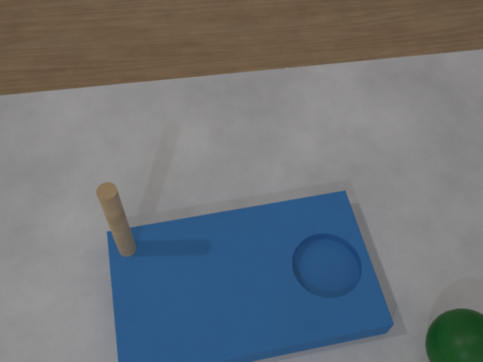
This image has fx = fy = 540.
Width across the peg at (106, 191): 10 millimeters
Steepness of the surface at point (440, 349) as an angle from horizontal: 63°
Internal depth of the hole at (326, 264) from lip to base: 7 millimeters
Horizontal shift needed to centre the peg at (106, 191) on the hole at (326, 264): 117 millimeters
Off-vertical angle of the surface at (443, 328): 38°
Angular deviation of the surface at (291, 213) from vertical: 90°
